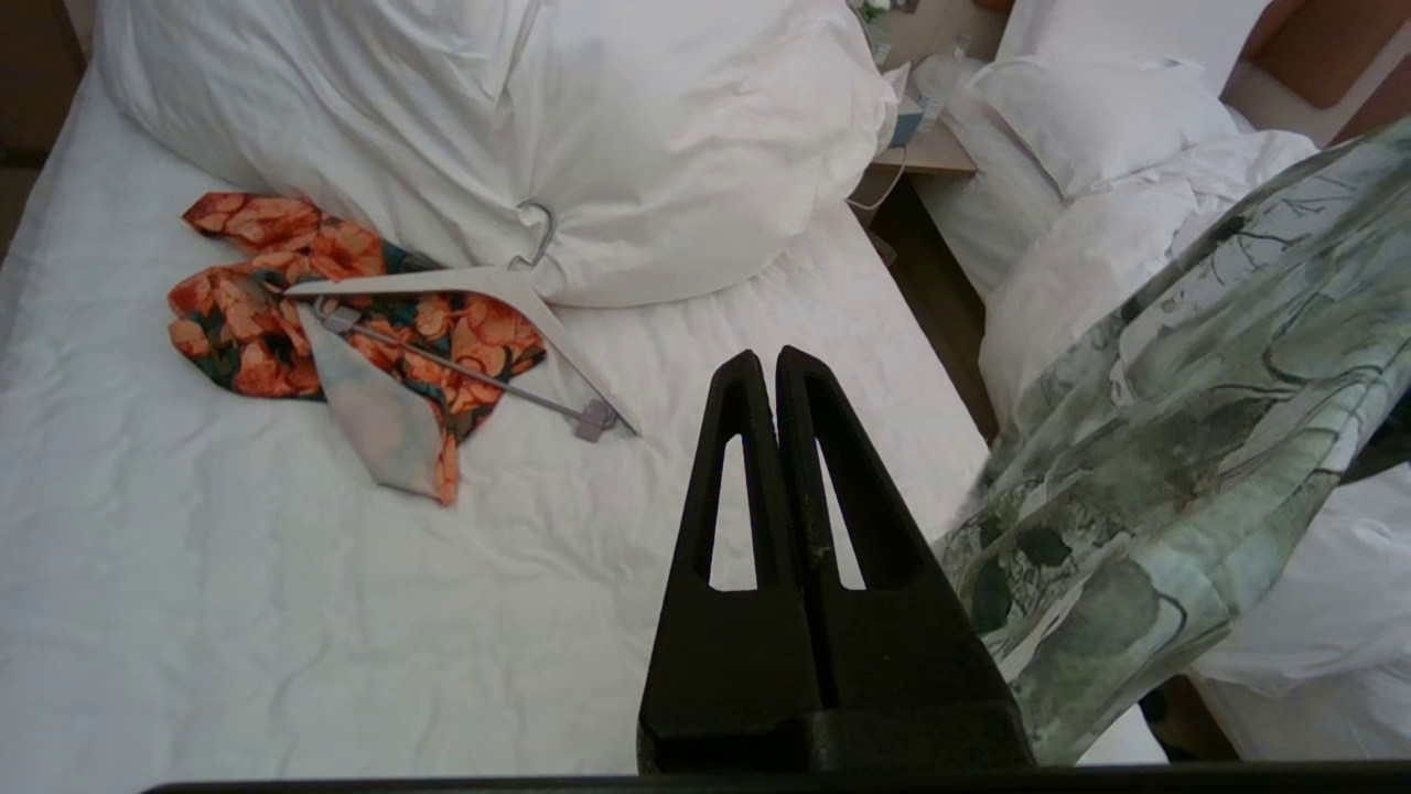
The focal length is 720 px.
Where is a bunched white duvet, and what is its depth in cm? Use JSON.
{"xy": [551, 121], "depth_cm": 84.9}
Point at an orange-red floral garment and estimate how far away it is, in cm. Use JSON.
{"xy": [275, 299], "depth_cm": 81.6}
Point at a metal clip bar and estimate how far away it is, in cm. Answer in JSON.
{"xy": [465, 368], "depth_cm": 85.9}
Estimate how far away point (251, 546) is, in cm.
67.9
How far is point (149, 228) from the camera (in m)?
0.87
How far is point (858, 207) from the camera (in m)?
1.70
